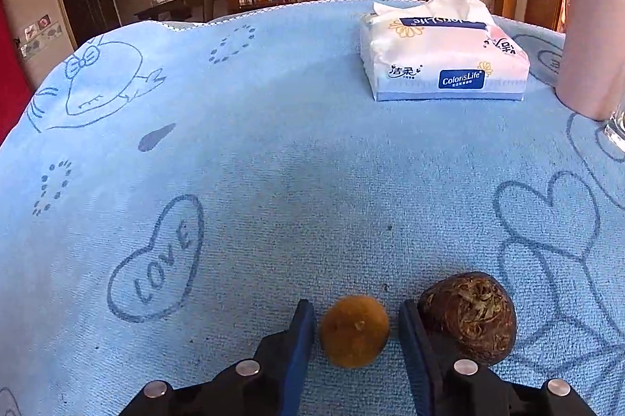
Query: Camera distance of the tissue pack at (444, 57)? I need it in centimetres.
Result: Approximately 18.7 centimetres.
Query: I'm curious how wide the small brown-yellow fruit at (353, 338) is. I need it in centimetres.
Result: Approximately 2.5 centimetres.
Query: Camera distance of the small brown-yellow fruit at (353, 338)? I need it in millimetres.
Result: Approximately 104 millimetres.
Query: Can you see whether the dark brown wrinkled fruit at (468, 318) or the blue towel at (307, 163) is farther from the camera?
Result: The blue towel.
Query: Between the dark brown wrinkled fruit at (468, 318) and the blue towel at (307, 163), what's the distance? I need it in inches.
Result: Approximately 4.8 inches.
